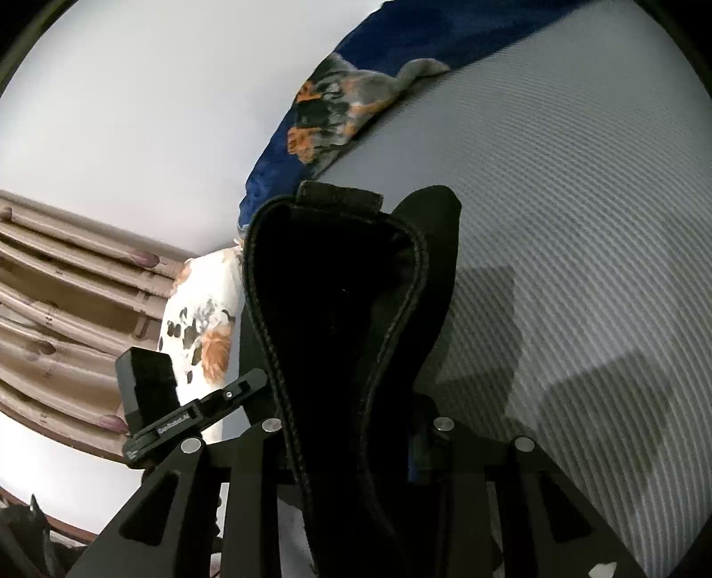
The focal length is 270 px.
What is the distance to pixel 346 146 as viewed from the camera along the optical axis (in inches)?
15.45

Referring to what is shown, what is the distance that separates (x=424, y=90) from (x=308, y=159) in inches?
8.95

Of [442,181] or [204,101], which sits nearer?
[442,181]

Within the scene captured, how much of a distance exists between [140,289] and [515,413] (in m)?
1.187

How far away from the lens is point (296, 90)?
0.369m

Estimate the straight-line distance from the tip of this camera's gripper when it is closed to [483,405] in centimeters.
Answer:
7.9

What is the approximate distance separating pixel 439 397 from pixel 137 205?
3.404 feet

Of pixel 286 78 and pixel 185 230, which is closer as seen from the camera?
pixel 286 78

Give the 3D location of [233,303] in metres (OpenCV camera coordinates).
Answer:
(-0.327, 0.004, 0.697)

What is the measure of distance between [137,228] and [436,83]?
1128 mm

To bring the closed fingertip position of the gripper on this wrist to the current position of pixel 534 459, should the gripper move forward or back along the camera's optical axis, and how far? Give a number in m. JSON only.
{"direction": "back", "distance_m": 0.072}

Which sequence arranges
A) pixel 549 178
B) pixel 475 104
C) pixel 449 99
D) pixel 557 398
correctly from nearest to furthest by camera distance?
pixel 557 398 < pixel 549 178 < pixel 475 104 < pixel 449 99

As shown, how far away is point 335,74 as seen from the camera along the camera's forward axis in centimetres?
27.7

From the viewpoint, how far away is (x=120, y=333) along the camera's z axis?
77.1 centimetres

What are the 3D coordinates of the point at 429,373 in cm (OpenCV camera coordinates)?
(5.1, 4.9, 18.0)

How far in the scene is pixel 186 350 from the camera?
27.07 inches

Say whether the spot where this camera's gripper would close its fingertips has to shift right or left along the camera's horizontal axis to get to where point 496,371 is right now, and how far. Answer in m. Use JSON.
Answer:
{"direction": "right", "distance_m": 0.082}

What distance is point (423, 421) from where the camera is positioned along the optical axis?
8.0 cm

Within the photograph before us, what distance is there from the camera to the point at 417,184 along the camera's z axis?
24.2 centimetres

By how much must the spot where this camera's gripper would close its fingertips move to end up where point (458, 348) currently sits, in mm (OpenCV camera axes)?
(66, -6, 39)

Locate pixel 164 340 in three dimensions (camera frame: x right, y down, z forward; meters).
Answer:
(-0.627, 0.128, 0.747)

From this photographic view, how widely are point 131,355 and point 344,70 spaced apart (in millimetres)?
417

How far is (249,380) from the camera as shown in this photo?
0.222 metres

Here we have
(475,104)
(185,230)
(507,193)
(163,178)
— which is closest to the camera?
(507,193)

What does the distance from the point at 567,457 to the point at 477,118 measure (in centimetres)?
27.0

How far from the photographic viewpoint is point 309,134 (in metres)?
0.373

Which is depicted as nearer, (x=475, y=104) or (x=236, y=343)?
(x=475, y=104)
